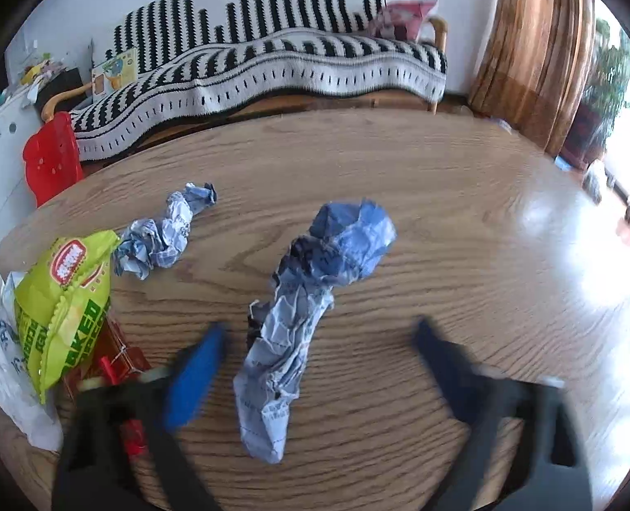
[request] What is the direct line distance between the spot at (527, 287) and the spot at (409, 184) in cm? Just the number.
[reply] 12.2
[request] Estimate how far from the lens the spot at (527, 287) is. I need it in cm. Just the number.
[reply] 12.8
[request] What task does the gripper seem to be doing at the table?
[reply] Picking up crumpled litter
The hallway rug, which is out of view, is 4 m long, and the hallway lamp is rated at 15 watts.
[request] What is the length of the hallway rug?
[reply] 4 m
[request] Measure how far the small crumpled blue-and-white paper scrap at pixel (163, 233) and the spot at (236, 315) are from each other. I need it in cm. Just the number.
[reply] 6.4
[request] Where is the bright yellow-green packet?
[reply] It is on the wooden table, next to a clear plastic item.
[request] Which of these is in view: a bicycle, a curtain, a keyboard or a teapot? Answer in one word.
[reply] Curtain
